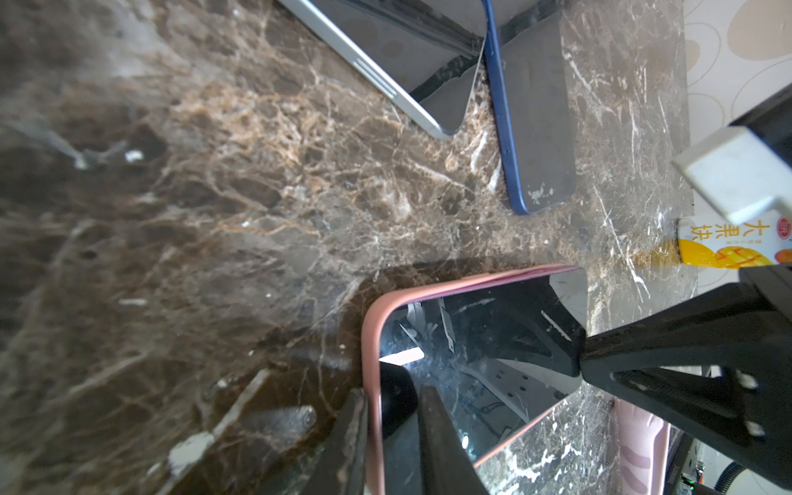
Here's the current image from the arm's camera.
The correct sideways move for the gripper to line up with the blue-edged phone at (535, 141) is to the right.
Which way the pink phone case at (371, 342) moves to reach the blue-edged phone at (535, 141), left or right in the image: right.
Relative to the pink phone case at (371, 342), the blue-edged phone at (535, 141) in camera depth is farther.
